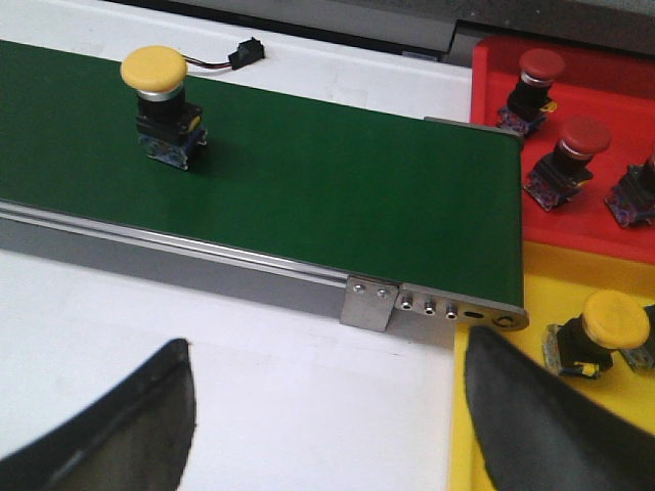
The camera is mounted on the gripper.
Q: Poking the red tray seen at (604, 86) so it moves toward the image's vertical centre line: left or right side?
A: right
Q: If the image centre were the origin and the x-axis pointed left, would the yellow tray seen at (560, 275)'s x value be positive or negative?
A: negative
